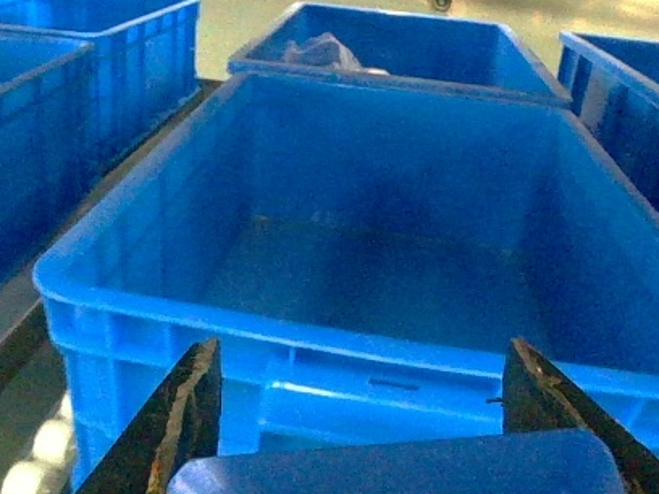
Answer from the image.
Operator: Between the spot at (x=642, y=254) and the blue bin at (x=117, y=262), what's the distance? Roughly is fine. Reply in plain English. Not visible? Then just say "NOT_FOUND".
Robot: From the spot at (x=642, y=254) to the blue bin at (x=117, y=262) it is 306 mm.
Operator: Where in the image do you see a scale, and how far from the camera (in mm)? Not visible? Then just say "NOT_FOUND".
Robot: NOT_FOUND
